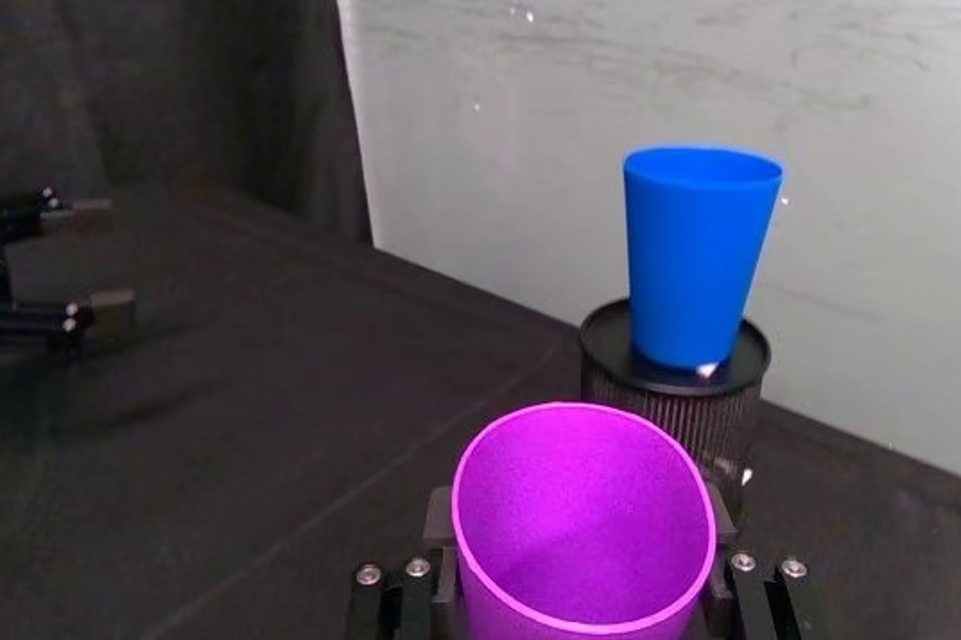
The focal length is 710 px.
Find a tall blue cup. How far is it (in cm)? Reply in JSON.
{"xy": [700, 203], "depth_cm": 26.0}
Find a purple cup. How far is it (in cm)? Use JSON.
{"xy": [581, 508], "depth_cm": 17.1}
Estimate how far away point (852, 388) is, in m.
0.694
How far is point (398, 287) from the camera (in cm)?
58.1
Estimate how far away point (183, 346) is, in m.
0.488
